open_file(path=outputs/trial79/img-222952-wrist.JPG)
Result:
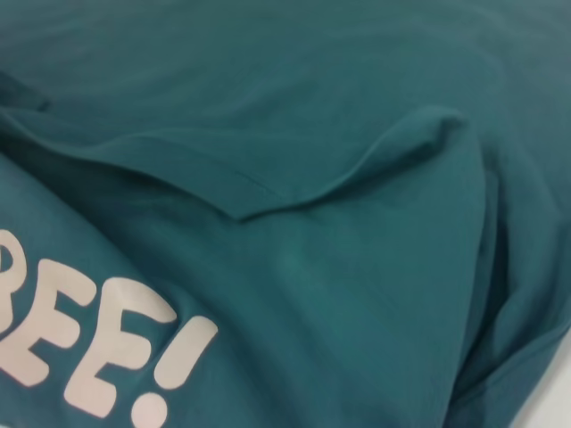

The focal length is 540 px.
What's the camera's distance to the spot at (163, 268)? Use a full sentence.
In this image, the depth of the spot at (163, 268) is roughly 27.1 cm.

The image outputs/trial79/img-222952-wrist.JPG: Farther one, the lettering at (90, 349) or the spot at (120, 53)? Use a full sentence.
Comparing the lettering at (90, 349) with the spot at (120, 53), the object at greater depth is the spot at (120, 53).

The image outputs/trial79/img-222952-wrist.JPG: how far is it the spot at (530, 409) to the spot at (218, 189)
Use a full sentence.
A straight line from the spot at (530, 409) to the spot at (218, 189) would be 18.8 cm long.

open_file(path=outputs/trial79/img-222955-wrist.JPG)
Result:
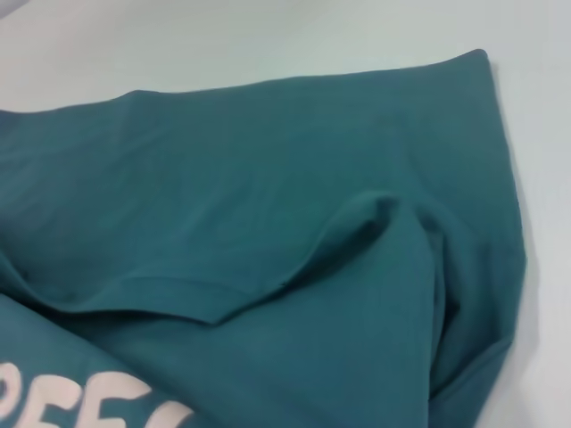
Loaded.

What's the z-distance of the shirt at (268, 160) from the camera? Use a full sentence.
The camera is separated from the shirt at (268, 160) by 45.1 cm.

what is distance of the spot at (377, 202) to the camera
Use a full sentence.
The spot at (377, 202) lies at roughly 36.8 cm from the camera.

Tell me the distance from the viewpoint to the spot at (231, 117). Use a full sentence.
Looking through the camera, the spot at (231, 117) is about 52.4 cm away.

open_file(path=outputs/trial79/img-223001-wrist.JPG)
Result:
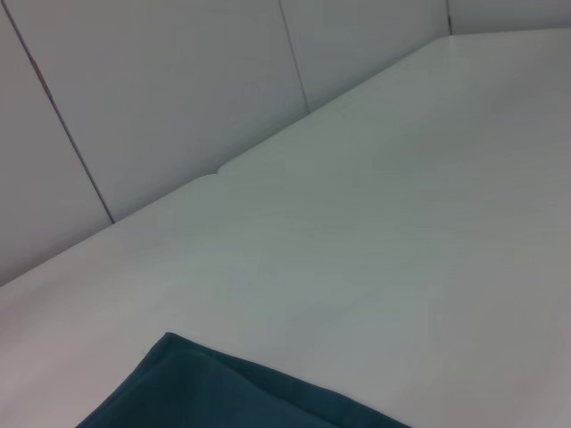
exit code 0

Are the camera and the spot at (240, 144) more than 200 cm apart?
No

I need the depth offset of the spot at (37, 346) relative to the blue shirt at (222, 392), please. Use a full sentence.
The depth offset of the spot at (37, 346) relative to the blue shirt at (222, 392) is 14.6 cm.

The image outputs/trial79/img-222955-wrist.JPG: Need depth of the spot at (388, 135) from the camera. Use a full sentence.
The spot at (388, 135) appears at a camera distance of 44.5 cm.

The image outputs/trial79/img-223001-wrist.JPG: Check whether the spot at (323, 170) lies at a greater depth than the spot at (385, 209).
Yes

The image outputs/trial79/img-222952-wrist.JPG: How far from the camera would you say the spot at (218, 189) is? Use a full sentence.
The spot at (218, 189) sits 30.6 cm from the camera.

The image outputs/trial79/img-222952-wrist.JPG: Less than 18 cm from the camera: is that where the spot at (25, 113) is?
No

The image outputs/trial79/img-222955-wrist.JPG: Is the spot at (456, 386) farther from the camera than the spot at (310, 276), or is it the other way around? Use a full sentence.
From the camera's viewpoint, the farther of the spot at (456, 386) and the spot at (310, 276) is the spot at (310, 276).

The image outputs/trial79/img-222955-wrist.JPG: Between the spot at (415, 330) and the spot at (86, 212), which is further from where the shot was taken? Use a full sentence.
Looking at the spot at (86, 212) and the spot at (415, 330), the one further back is the spot at (86, 212).

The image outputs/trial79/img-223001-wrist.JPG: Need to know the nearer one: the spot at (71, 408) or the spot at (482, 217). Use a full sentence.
When the spot at (71, 408) and the spot at (482, 217) are compared by distance to the camera, the closer is the spot at (71, 408).

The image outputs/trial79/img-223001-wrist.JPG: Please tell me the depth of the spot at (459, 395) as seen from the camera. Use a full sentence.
The image puts the spot at (459, 395) at a depth of 33.3 cm.

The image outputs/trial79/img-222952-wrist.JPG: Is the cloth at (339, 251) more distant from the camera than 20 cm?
Yes

